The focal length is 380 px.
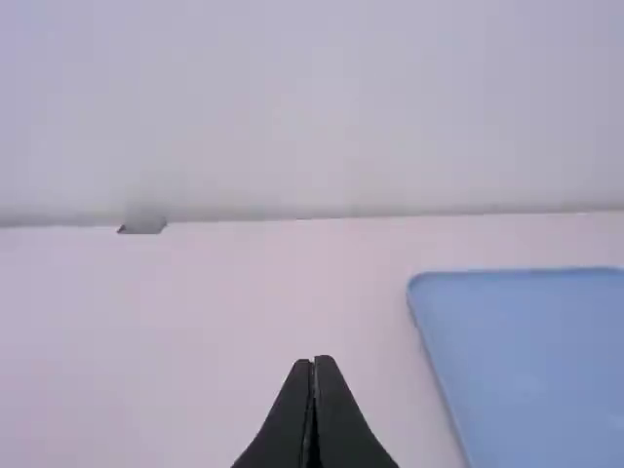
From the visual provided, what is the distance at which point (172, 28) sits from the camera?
47.6 cm

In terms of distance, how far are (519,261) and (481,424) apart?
25.6cm

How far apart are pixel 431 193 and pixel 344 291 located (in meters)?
0.251

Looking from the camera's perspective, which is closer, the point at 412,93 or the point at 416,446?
the point at 416,446

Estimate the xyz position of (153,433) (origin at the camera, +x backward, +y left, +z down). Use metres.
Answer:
(-0.288, 0.121, 0.148)

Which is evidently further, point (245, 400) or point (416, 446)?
point (245, 400)

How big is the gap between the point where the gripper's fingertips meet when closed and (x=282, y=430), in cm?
3.5

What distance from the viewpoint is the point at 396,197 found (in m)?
0.590

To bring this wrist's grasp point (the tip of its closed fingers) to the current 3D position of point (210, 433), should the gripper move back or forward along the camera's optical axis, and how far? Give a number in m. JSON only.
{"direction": "forward", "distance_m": 0.194}

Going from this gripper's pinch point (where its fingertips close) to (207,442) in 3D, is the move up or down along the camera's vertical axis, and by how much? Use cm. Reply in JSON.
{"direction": "down", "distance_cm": 11.7}

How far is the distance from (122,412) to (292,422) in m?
0.304

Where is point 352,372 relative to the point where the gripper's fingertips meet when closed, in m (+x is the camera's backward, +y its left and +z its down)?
(-0.239, -0.034, 0.083)

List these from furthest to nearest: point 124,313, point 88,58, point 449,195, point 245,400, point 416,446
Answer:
1. point 449,195
2. point 88,58
3. point 124,313
4. point 245,400
5. point 416,446

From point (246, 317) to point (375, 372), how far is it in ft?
0.472

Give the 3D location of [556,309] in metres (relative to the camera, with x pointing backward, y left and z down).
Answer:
(-0.395, -0.253, 0.074)

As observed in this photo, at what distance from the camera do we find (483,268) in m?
0.464

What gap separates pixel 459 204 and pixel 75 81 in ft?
1.890

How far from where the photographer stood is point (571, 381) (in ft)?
1.040

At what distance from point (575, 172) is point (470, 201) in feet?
0.528

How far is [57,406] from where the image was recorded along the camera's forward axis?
1.013 feet

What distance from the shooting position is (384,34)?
1.584ft

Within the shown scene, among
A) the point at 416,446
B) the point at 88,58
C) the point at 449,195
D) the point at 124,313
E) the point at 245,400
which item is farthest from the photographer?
the point at 449,195

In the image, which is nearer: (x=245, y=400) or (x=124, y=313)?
(x=245, y=400)

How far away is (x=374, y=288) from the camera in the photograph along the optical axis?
436 mm

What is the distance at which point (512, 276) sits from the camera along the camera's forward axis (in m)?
0.446

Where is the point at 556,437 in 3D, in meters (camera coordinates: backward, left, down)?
(-0.276, -0.177, 0.145)

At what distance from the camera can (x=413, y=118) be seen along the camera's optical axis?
534 mm
